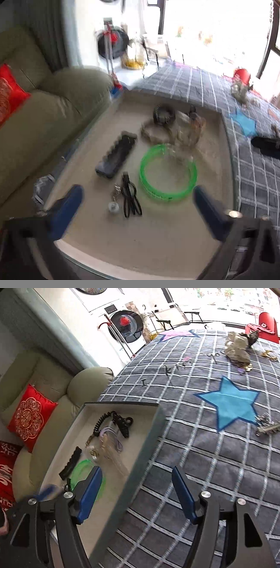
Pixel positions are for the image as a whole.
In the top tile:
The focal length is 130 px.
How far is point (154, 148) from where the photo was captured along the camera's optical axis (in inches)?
7.07

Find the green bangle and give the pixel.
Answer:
(167, 172)

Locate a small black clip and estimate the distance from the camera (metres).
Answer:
(130,198), 0.142 metres

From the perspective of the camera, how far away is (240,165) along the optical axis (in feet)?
0.61

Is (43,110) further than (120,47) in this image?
No

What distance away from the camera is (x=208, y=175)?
17.1 cm

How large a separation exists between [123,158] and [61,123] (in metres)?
0.35

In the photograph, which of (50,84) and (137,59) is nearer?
(50,84)

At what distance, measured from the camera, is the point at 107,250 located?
0.10m

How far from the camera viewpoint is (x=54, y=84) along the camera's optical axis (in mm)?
519

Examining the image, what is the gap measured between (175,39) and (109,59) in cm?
133.0

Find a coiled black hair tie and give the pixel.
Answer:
(163, 114)

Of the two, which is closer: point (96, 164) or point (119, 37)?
point (96, 164)

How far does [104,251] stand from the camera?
0.10 m

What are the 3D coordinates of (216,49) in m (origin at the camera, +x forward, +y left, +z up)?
(1.487, -1.214, 1.460)

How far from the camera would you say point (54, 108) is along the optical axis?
40.1 centimetres

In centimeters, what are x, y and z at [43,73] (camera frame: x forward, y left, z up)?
(65.1, 65.8, 47.2)

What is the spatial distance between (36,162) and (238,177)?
567mm

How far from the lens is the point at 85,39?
0.72 meters

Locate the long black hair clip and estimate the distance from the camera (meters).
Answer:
(116,157), 0.176 meters

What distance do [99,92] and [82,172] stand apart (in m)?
0.41
